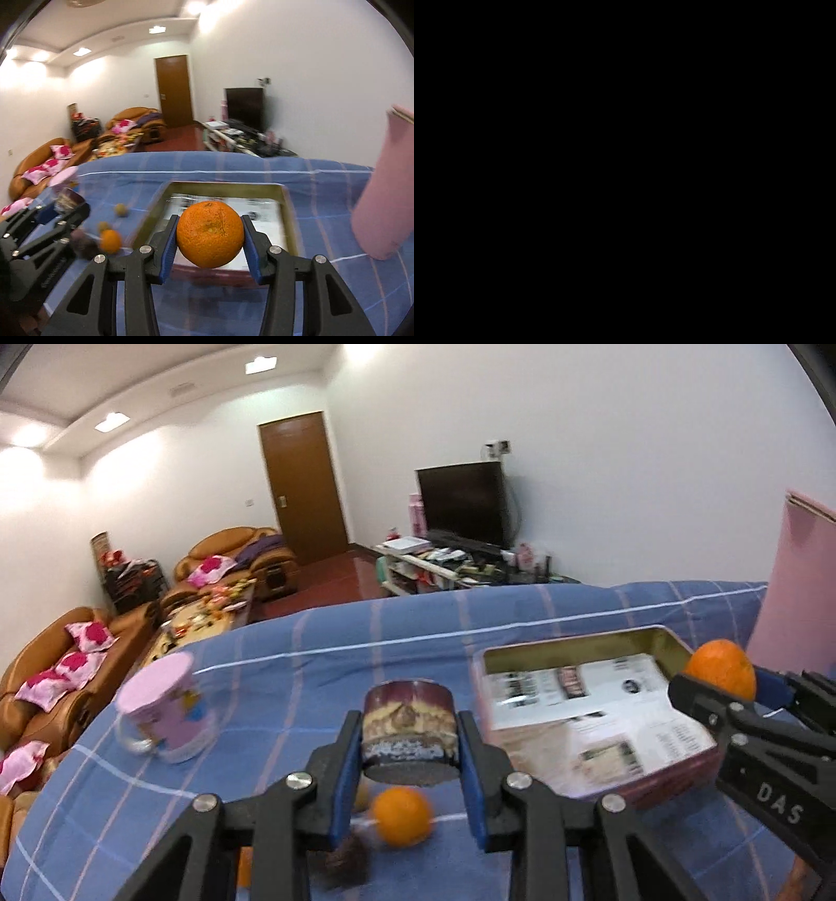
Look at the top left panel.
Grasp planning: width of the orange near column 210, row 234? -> 4 centimetres.
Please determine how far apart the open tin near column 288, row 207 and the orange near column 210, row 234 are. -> 15 centimetres.
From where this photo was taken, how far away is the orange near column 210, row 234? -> 9 centimetres.
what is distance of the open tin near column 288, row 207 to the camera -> 19 centimetres.
